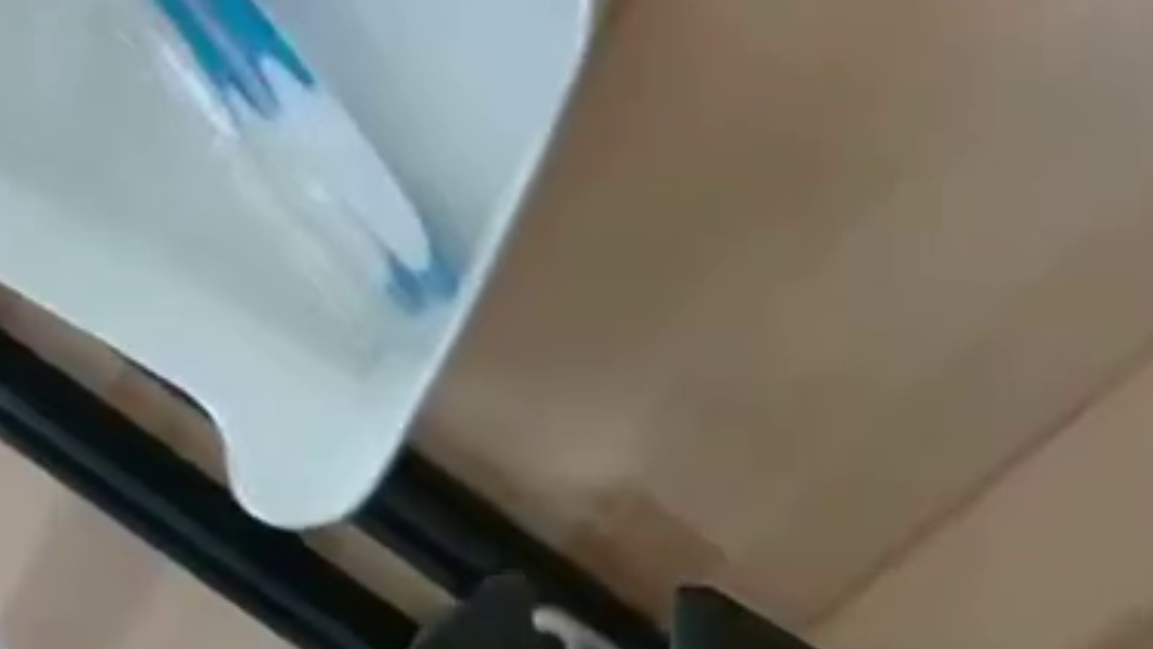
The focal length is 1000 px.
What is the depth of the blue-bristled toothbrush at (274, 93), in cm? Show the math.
True span ~ 2.5 cm
Endpoints: (233, 125), (309, 68)
Span in pixels = sqrt((309 - 233)**2 + (125 - 68)**2) = 95 px
Depth = focal length * true span / span in pixels = 1000 * 2.5 / 95 = 26.3 cm
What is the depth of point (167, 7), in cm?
24.8
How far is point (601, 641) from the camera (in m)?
0.282
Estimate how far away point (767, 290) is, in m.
0.247
